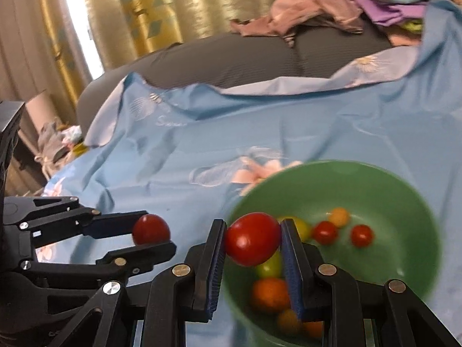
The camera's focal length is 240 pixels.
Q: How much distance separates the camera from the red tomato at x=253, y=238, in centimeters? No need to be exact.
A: 11 centimeters or so.
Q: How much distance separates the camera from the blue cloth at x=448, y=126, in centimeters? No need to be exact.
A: 39 centimeters or so.
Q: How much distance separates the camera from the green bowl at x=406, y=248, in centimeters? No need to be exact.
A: 20 centimeters or so.
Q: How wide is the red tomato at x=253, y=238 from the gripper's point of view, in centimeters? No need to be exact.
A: Approximately 3 centimeters.
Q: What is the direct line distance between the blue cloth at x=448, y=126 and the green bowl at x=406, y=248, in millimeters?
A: roughly 375 millimeters
